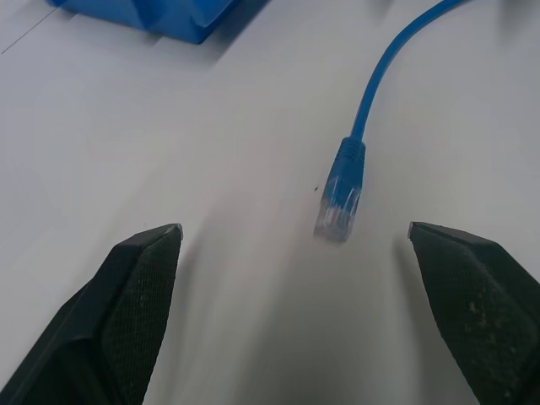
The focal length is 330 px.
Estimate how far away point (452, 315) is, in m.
0.08
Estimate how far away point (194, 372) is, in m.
0.11
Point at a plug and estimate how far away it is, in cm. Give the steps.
Position in the image: (343, 183)
Endpoints: (329, 241), (355, 138)
Size in pixels = √((355 − 329)² + (241 − 138)²) = 106 px
True size ≈ 4.2 cm
Depth = focal length × true size / size in pixels = 330 × 4.2 / 106 = 13.1 cm
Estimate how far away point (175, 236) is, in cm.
9.7
